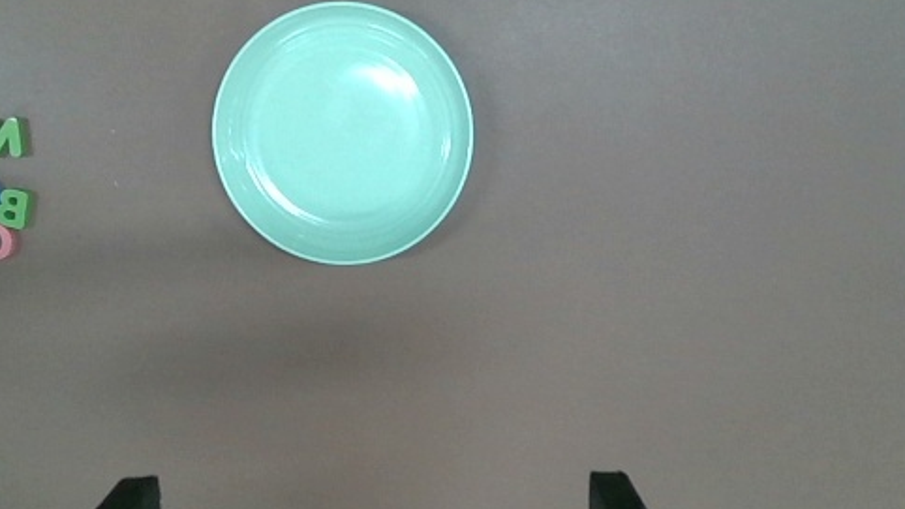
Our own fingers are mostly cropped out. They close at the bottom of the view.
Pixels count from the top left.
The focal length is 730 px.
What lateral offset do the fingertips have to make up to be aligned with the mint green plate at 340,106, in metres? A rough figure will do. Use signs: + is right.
-0.05
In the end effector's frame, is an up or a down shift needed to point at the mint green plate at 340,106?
up
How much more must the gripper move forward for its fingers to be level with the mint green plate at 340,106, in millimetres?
420
